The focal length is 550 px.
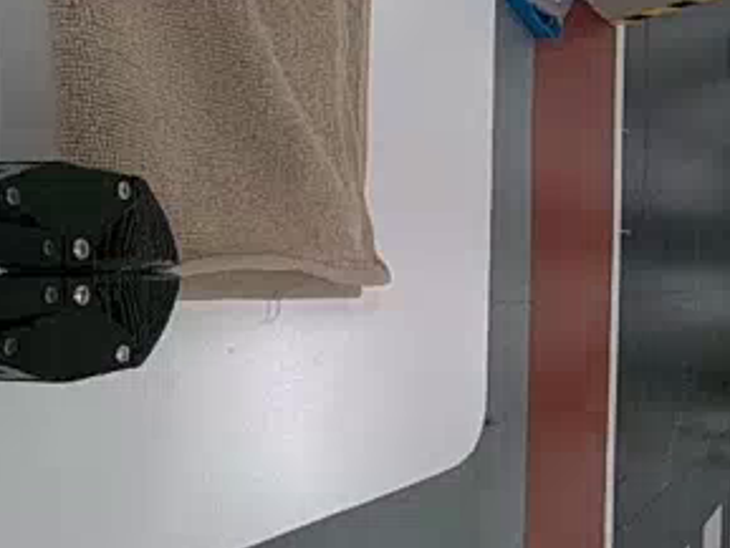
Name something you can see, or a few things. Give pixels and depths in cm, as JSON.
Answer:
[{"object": "towel", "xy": [223, 119], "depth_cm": 23.7}]

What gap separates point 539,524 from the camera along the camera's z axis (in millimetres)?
2219

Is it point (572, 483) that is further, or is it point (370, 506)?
point (572, 483)

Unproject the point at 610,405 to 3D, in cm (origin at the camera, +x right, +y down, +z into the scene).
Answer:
(122.1, 65.4, 273.6)

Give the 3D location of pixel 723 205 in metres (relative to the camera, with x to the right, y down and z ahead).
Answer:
(2.915, -0.556, 4.434)

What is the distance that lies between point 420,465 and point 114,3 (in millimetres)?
307

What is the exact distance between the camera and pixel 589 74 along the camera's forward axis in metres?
2.479

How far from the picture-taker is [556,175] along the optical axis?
2.261 metres

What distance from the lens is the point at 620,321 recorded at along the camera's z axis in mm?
2814

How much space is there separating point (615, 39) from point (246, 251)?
9.800 ft

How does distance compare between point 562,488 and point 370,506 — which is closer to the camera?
point 370,506

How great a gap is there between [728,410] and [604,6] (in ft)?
12.521

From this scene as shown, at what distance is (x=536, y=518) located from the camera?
2.206 m

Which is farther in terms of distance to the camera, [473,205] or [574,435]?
[574,435]

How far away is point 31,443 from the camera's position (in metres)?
0.198

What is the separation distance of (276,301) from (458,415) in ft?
0.591

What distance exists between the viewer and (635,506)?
3.056 meters

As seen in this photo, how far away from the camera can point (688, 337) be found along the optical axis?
374.7cm
